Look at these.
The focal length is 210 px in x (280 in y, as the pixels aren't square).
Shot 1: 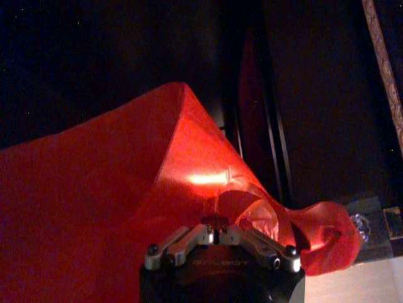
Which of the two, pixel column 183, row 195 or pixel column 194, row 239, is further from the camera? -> Pixel column 183, row 195.
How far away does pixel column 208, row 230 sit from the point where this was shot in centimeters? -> ~17 centimeters.
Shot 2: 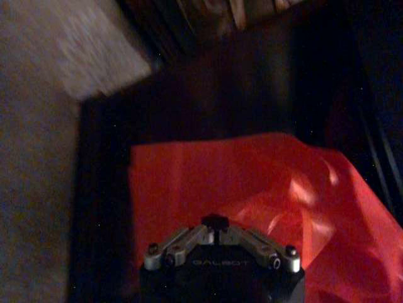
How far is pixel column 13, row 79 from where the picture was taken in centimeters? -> ~43 centimeters.
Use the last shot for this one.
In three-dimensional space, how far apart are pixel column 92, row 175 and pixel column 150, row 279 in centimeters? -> ~42 centimeters.
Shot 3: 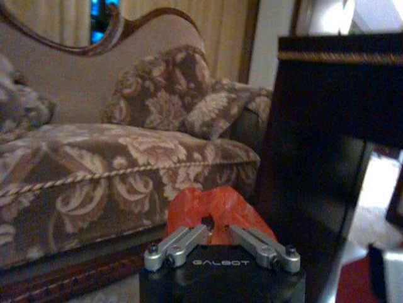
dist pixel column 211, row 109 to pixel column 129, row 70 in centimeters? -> ~55 centimeters.
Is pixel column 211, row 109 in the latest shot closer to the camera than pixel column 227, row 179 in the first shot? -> No.
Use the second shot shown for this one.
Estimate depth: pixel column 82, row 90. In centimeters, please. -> ~58 centimeters.
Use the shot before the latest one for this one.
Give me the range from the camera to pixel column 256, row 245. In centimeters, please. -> ~14 centimeters.
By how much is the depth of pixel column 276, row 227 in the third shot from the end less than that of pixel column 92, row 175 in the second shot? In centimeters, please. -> 27 centimeters.
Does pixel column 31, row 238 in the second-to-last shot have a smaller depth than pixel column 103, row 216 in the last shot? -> Yes.
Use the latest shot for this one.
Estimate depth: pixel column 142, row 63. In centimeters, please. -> ~137 centimeters.
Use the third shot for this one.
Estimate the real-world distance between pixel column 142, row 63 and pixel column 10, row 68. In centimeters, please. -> ~66 centimeters.
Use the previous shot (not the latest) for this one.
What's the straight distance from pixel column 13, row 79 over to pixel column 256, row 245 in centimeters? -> ~55 centimeters.
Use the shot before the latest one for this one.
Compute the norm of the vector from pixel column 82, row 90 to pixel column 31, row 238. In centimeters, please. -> ~31 centimeters.
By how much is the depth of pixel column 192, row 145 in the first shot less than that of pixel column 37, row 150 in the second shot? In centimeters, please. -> 26 centimeters.
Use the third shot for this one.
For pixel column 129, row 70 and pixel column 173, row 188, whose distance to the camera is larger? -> Pixel column 129, row 70.
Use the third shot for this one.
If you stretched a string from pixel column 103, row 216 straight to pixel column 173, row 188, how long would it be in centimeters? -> ~26 centimeters.
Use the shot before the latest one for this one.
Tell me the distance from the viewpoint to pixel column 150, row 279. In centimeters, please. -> ~12 centimeters.
